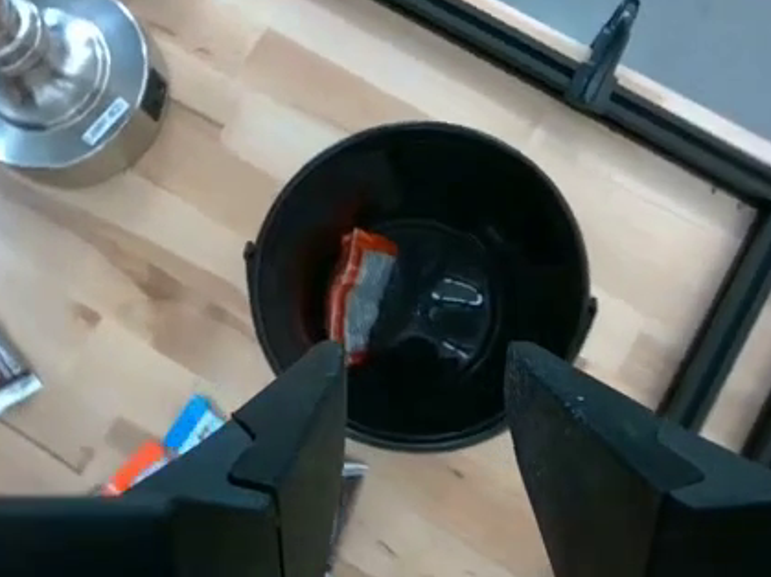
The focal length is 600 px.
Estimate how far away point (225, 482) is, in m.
0.060
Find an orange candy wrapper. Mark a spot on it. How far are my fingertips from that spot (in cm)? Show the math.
Where the fingertips would meet: pixel (445, 376), depth ≈ 10.9 cm
Orange candy wrapper: pixel (370, 250), depth ≈ 36.0 cm
Ahead = object depth - fingertip depth = 36.0 - 10.9 = 25.1 cm
Right of the fingertips ≈ -2.0 cm
Down from the fingertips ≈ -3.3 cm
Straight-line distance = sqrt(ahead^2 + right^2 + down^2) = sqrt(25.1^2 + (-2.0)^2 + (-3.3)^2) = 25.4 cm
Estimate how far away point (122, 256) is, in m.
0.385
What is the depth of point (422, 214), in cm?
37.4
